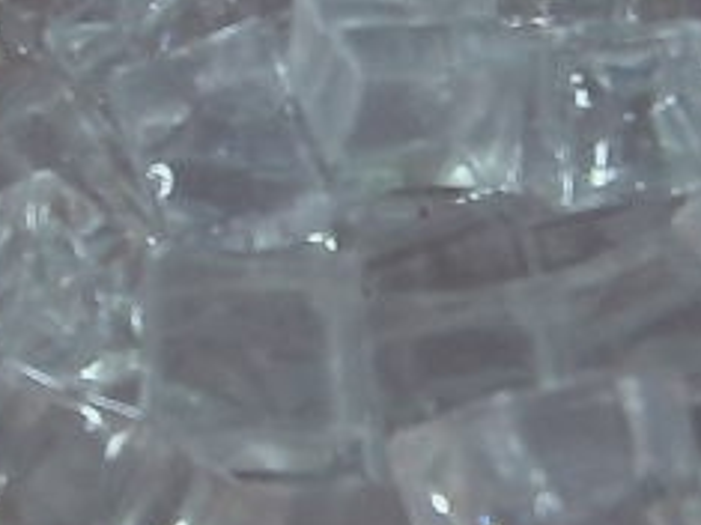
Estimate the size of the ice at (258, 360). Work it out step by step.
Physical span ≈ 2.3 cm
Edge pixels: (147, 360), (365, 360)
Span in pixels = 365 - 147 = 218 px
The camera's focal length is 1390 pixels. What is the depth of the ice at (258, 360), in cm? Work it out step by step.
Depth = focal length · physical span / span in pixels = 1390 · 2.3 / 218 = 14.7 cm
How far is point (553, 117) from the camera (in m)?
0.169
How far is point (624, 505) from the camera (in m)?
0.129
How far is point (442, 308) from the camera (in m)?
0.153
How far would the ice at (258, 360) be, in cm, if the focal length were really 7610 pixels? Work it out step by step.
Depth = focal length · physical span / span in pixels = 7610 · 2.3 / 218 = 80.3 cm
